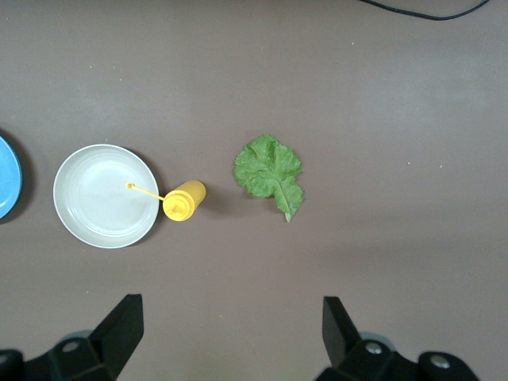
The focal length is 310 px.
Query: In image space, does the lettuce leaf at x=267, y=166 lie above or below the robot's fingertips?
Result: Above
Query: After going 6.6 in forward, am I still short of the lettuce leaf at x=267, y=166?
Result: Yes
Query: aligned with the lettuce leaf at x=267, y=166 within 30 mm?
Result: No
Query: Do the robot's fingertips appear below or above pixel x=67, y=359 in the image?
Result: Above
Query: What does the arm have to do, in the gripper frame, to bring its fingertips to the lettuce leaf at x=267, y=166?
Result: Right: 1.4 in, then up: 2.3 in, then forward: 16.5 in
